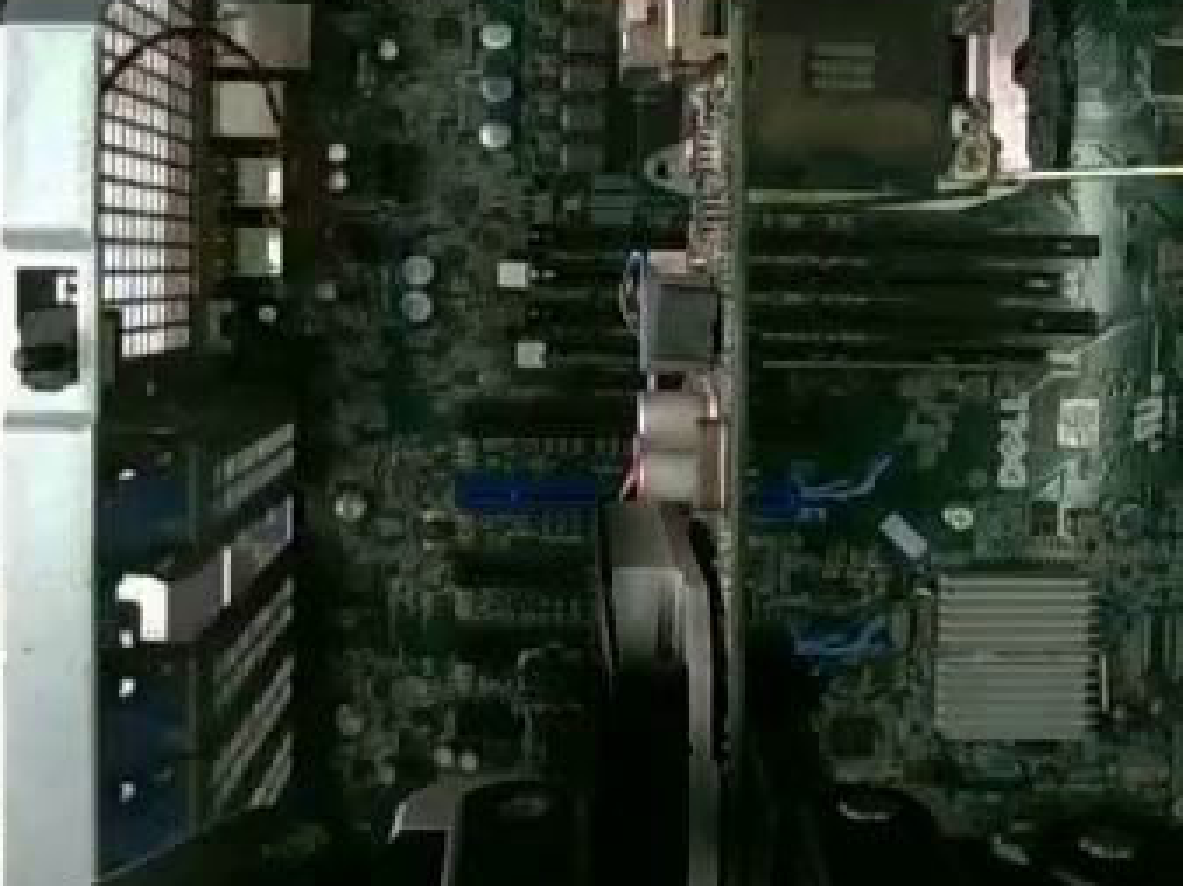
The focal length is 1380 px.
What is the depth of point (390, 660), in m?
0.374
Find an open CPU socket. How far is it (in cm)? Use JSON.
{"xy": [981, 57], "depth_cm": 36.3}
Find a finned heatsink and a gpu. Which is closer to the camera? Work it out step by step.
Finned heatsink: pixel (1016, 653), depth: about 37.0 cm
Gpu: pixel (666, 670), depth: about 14.0 cm
Depths: 14.0 < 37.0
Answer: gpu
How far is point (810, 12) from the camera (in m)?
0.368
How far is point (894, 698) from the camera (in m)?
0.374
